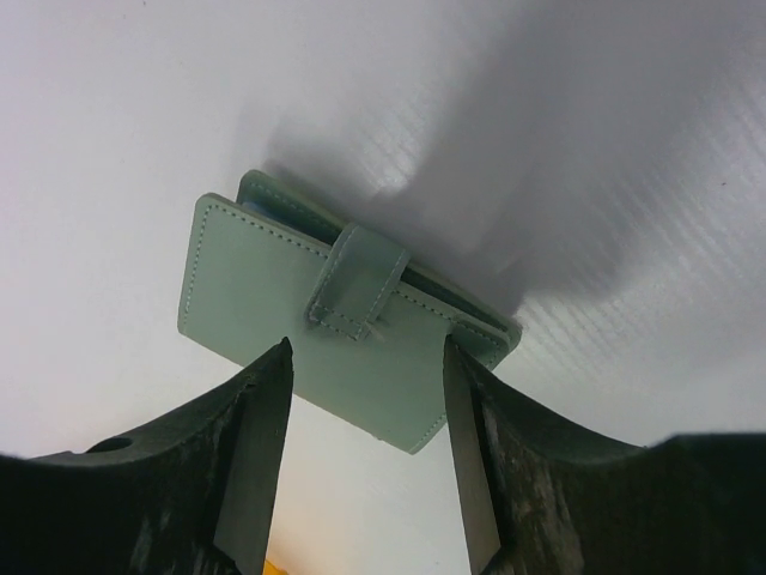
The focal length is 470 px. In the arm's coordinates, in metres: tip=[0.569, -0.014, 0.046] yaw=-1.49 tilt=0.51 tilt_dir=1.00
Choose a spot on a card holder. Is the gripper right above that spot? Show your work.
Card holder: pixel (278, 268)
Going straight down, the gripper lands at: (373, 343)
Error right in the image ≈ -0.031 m
Error up in the image ≈ 0.023 m
Image right, in the arm's axes = (cos(yaw), sin(yaw)) = (cos(-1.49), sin(-1.49)) = (0.081, -0.997)
Image up, in the arm's axes = (-sin(yaw), cos(yaw)) = (0.997, 0.081)
Move = error right * image right + error up * image up = -0.031 * (0.081, -0.997) + 0.023 * (0.997, 0.081) = (0.020, 0.033) m
Target = tip + move = (0.569, -0.014) + (0.020, 0.033) = (0.589, 0.019) m
Length of the move = sqrt(0.020^2 + 0.033^2) = 0.039 m
Lined up (within 0.02 m)? 0.039 >= 0.02, so no
